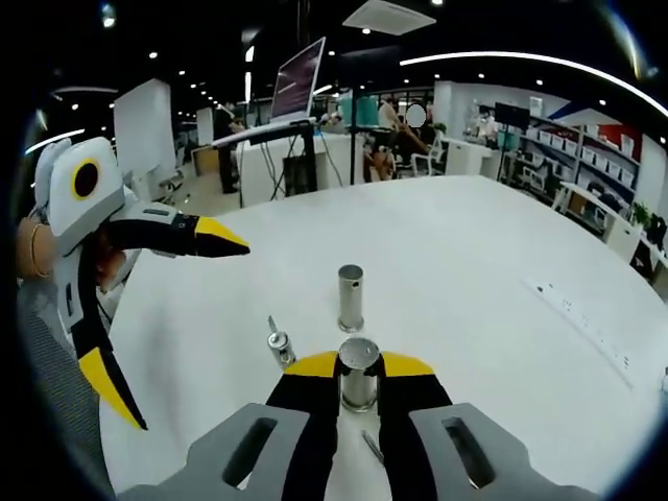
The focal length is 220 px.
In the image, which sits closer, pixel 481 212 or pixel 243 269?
pixel 243 269

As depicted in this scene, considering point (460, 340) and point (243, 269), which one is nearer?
point (460, 340)

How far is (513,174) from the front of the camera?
3566mm

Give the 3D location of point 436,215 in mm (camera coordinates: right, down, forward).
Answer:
(177, -78, 415)

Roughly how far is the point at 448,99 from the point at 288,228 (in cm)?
608.8

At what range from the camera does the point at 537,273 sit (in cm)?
25.8

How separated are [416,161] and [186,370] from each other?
2.420 metres

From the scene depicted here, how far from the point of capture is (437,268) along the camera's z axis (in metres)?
0.274

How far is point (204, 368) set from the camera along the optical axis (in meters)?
0.150

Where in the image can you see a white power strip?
(585, 318)

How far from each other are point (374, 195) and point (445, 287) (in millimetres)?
311

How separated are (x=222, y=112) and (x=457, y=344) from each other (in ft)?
13.087

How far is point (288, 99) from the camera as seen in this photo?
1.737 ft

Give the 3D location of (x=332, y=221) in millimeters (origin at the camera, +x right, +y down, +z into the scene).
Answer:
(-28, -58, 385)

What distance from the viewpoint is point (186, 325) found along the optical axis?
188mm

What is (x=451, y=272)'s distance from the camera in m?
0.267

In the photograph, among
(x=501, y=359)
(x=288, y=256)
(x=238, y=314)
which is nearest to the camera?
(x=501, y=359)

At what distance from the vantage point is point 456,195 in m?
0.531
